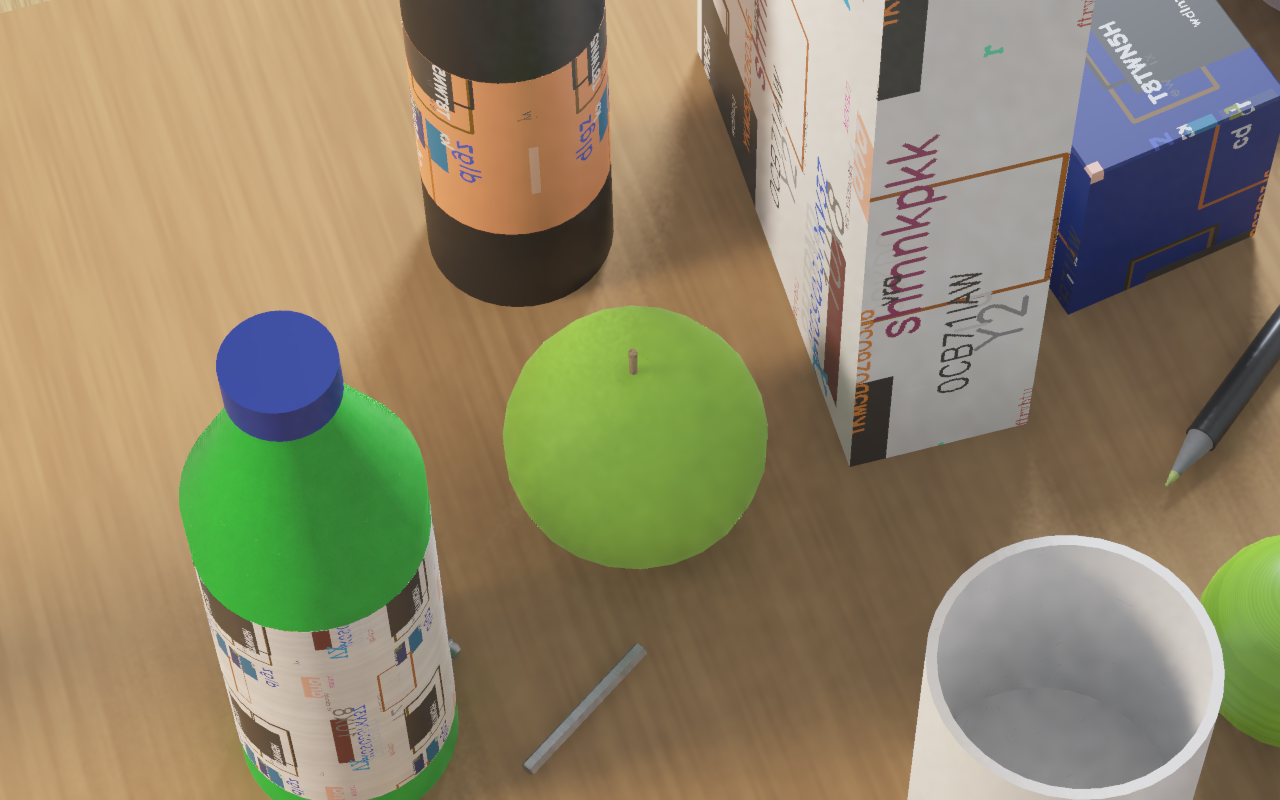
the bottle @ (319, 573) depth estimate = 825 mm
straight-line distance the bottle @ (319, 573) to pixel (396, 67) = 308 mm
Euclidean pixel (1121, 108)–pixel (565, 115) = 168 mm
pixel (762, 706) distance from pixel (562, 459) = 97 mm
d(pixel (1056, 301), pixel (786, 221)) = 94 mm
